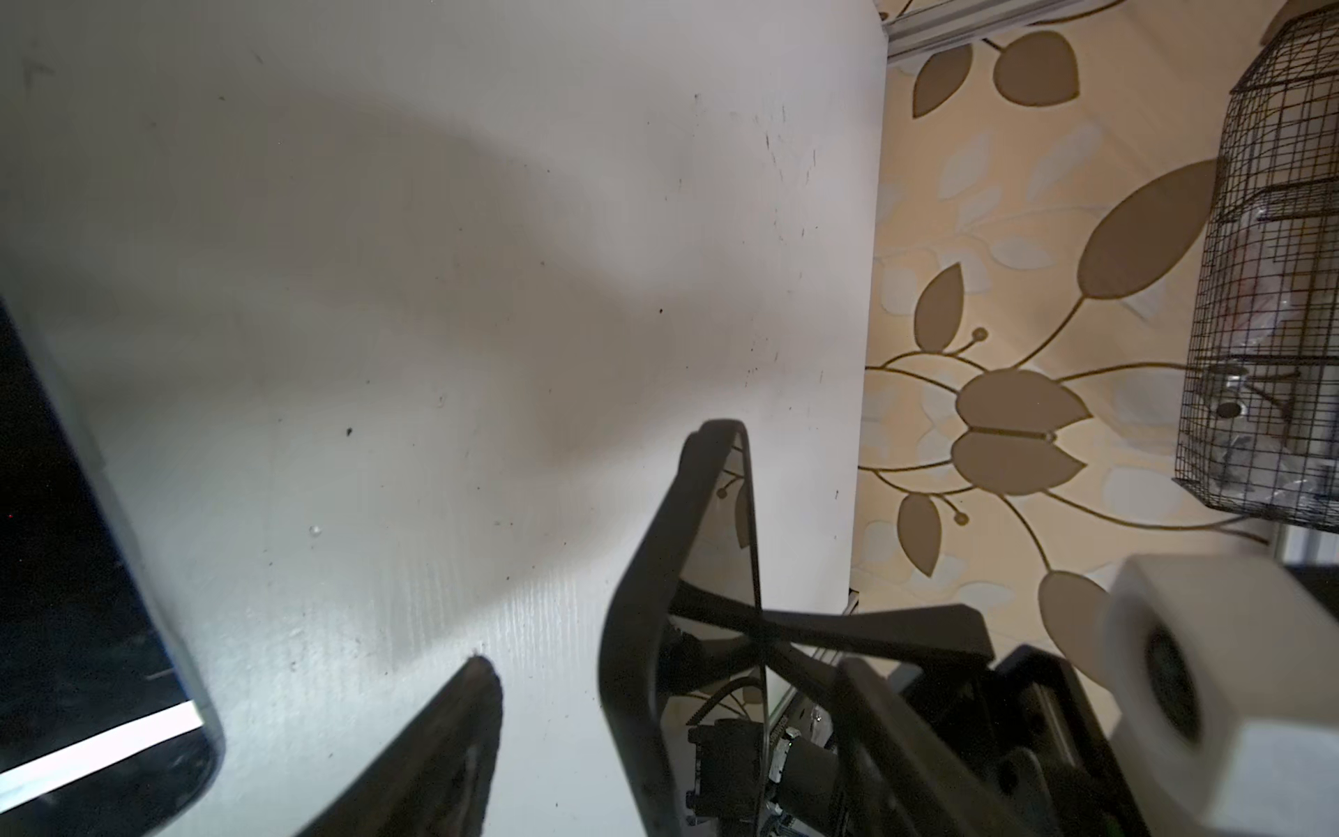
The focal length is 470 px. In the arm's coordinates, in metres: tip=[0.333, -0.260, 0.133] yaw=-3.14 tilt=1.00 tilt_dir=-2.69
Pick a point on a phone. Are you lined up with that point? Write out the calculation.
Phone: pixel (141, 707)
Going straight down, the gripper lands at: (664, 688)
Gap right in the image ≈ -0.058 m
Gap up in the image ≈ -0.015 m
Image right, in the arm's axes = (cos(yaw), sin(yaw)) = (cos(-3.14), sin(-3.14)) = (-1.000, -0.002)
Image up, in the arm's axes = (-sin(yaw), cos(yaw)) = (0.002, -1.000)
Move = gap right × image right + gap up × image up = -0.058 × (-1.000, -0.002) + (-0.015) × (0.002, -1.000) = (0.058, 0.015) m
Goal = tip + move = (0.333, -0.260) + (0.058, 0.015) = (0.391, -0.245) m
Length of the move = √(0.058² + 0.015²) = 0.060 m
Lined up (within 0.02 m)? 0.060 ≥ 0.02, so no
